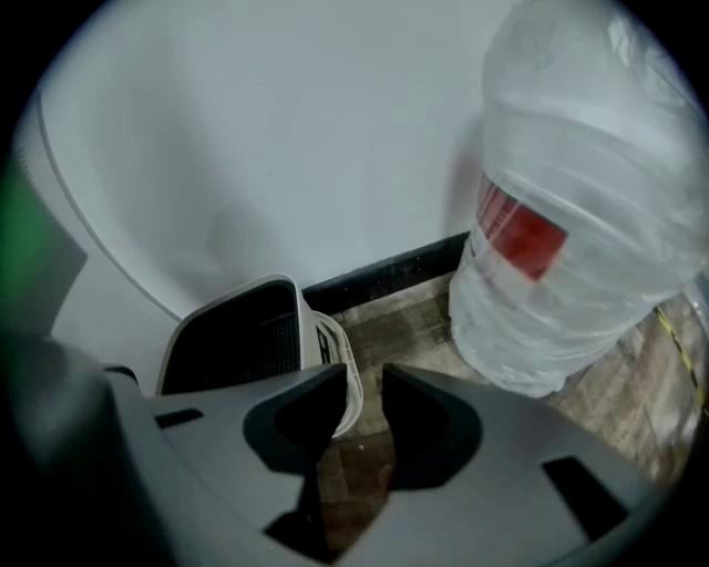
**Question:** Am I right that pixel <329, 370> is closer to the camera than the point @ <246, 337>, or not? Write 1 for yes and 0 for no.
**Answer:** 1

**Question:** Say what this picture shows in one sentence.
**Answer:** A wide-angle view past a grey and black gripper shows a dark-lined white container and a large clear plastic-wrapped bundle on a wood-look floor by a white wall.

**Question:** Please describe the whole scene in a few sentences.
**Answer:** A grey gripper with black fingertips reaches into view above a wood-patterned floor. Ahead is a plain white wall with a dark baseboard, with a white-rimmed container with a dark inside on the left. On the right stands a tall, bulky bundle in clear plastic with a red and white label.

**Question:** What is the depth value of pixel <372, 278>?
**Answer:** Close to 33.4 centimeters.

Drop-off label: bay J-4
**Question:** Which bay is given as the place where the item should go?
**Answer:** Bay J-4

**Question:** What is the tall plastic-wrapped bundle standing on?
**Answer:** The wood-patterned floor

